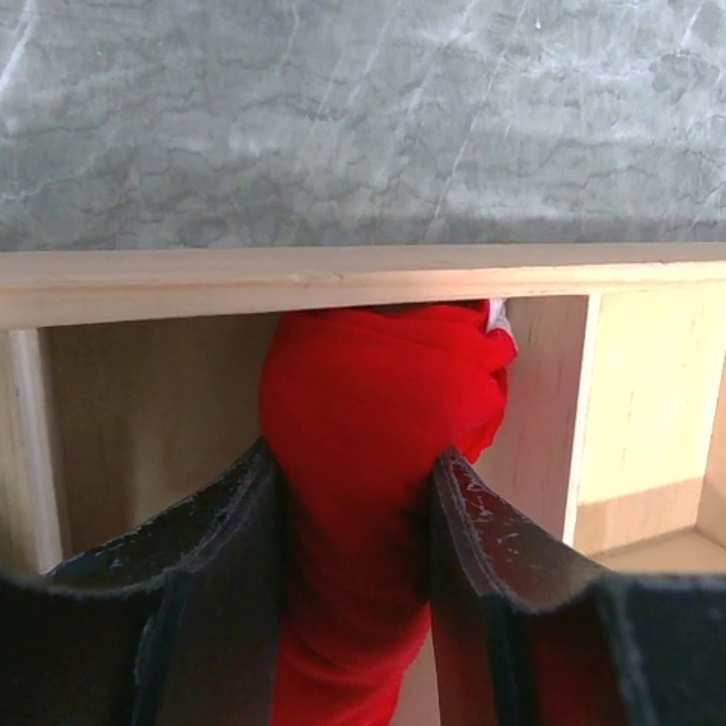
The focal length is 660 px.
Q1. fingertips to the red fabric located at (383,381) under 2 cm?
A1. no

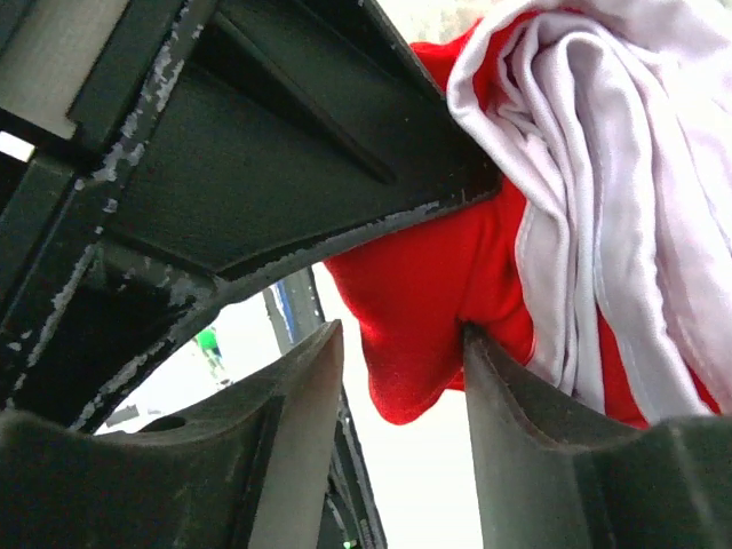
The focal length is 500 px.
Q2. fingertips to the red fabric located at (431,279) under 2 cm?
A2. no

